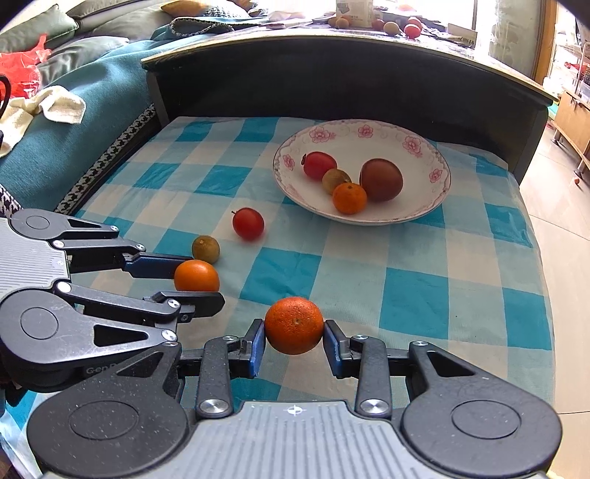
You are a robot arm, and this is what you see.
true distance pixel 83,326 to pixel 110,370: 41 mm
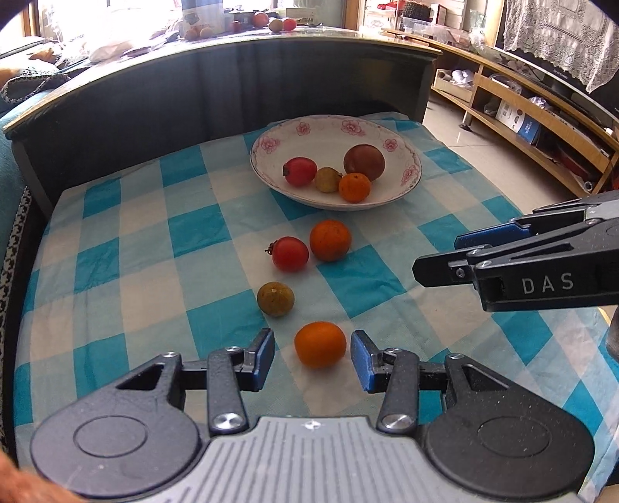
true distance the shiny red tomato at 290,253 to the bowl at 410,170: 168 mm
